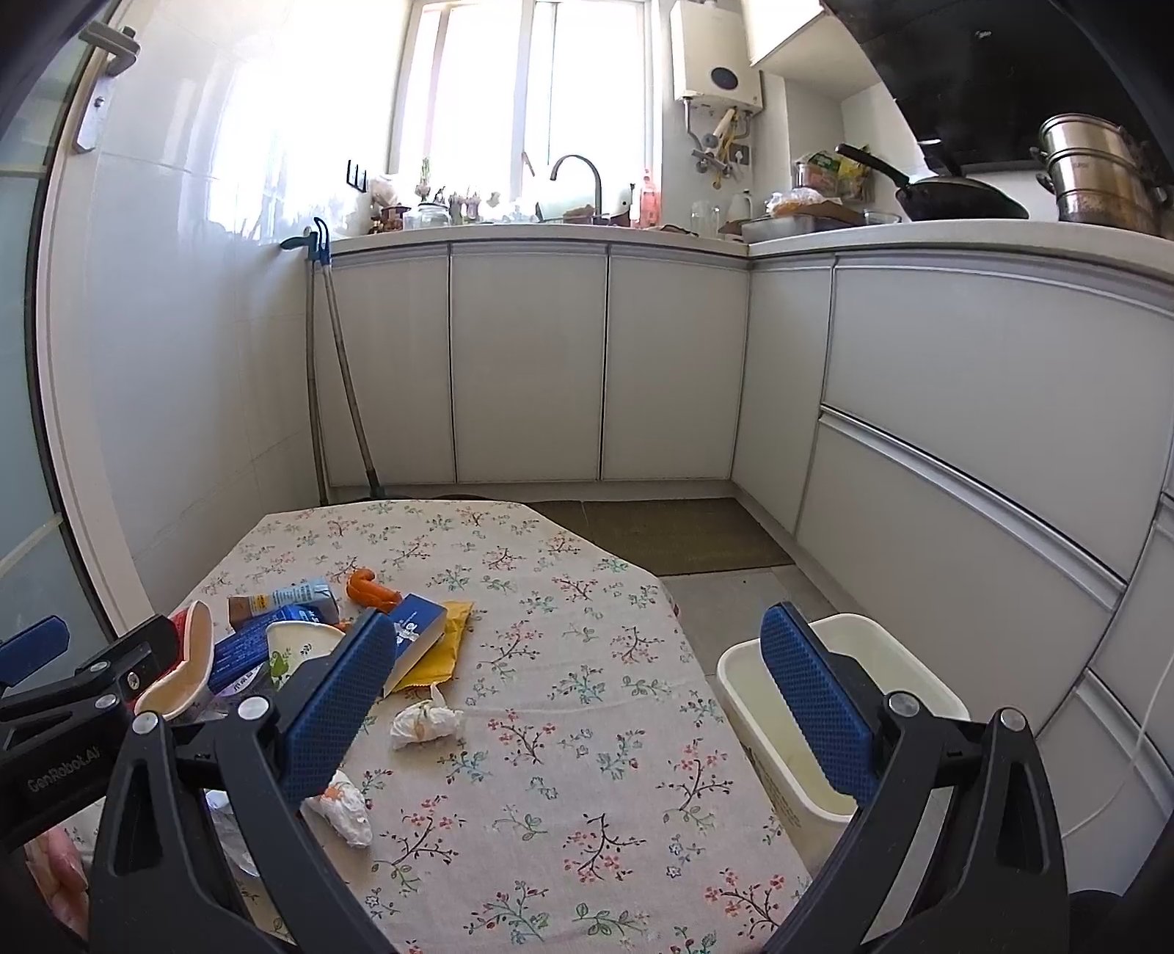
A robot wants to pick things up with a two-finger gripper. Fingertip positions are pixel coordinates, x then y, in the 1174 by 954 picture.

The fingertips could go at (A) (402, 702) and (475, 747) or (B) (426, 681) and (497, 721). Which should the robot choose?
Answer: A

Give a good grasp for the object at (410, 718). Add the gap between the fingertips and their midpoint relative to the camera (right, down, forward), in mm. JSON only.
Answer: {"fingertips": [[394, 712], [465, 746]], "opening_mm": 71, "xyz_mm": [-119, 193, 308]}

